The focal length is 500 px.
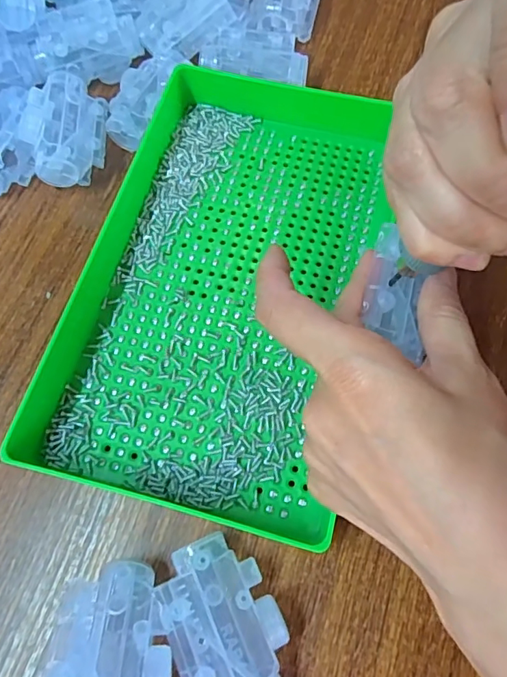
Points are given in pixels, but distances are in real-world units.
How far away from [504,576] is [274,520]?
109mm

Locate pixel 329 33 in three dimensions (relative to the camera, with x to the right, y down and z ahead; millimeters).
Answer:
(56, -221, 365)

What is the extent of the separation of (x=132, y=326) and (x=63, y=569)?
0.12 m

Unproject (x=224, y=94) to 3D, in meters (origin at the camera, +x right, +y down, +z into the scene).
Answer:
(-0.017, -0.150, 0.312)

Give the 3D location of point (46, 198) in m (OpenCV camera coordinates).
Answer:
(-0.129, -0.087, 0.321)

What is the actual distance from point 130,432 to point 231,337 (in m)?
0.07

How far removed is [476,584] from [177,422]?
0.492ft

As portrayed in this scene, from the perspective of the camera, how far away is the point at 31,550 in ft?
0.80

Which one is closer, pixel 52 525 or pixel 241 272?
pixel 52 525

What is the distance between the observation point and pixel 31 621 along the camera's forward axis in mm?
231

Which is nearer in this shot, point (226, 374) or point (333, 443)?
point (333, 443)

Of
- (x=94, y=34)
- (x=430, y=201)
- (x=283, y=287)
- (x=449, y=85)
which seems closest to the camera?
(x=449, y=85)

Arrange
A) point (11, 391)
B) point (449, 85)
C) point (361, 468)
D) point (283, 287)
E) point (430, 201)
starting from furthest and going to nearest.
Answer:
point (11, 391) → point (283, 287) → point (361, 468) → point (430, 201) → point (449, 85)

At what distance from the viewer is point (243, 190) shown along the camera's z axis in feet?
0.99

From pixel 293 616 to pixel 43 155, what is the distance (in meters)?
0.28

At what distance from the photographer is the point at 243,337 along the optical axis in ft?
0.87

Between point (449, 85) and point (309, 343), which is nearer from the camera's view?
point (449, 85)

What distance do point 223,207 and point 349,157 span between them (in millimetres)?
85

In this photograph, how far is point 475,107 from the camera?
119mm

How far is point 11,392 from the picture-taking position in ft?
0.90

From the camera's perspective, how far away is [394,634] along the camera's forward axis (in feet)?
0.73

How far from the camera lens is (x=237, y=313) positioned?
0.27m

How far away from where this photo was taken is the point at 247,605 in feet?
0.69
